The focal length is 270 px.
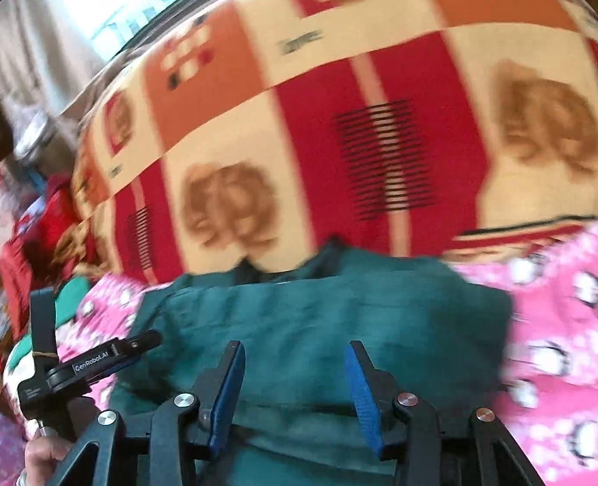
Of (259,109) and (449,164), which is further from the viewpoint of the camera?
(259,109)

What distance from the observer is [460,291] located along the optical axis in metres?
0.206

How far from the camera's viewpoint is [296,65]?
1.039 feet

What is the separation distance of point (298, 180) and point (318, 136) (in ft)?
0.220

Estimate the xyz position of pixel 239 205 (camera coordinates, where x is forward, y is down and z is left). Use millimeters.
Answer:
(407, -59, 91)

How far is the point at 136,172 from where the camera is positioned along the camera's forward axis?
0.514 metres

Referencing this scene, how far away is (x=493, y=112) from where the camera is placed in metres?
0.239

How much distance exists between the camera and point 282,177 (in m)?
0.370

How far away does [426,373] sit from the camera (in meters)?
0.164

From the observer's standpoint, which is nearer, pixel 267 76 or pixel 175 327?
pixel 175 327

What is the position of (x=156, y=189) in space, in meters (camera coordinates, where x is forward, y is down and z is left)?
(0.495, -0.118, 0.290)

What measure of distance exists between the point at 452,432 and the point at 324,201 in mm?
316

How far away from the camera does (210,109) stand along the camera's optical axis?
0.384m

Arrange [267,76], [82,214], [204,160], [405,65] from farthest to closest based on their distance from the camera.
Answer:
[82,214], [204,160], [267,76], [405,65]

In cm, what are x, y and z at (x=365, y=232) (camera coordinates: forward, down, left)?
(33.7, -1.5, -8.4)

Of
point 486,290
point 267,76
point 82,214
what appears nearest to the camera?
point 486,290

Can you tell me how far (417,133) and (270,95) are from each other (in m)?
0.203

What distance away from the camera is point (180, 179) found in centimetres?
45.1

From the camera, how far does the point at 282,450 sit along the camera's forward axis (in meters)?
0.178

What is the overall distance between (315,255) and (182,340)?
0.198 m

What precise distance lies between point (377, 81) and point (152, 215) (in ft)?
1.605

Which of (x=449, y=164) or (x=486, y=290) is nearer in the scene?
(x=486, y=290)

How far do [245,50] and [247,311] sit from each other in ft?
1.229
